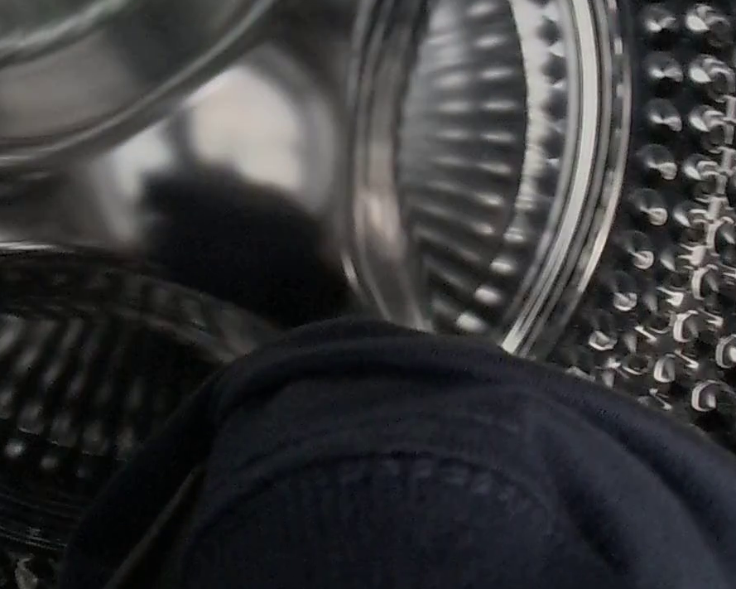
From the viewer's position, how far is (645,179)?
25.0cm

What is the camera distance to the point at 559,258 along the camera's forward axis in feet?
0.962

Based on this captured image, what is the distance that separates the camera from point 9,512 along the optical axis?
182 mm

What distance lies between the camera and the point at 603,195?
26.9cm

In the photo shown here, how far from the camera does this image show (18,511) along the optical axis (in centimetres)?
18.4

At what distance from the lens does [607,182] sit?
265 mm

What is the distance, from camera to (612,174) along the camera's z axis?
263mm
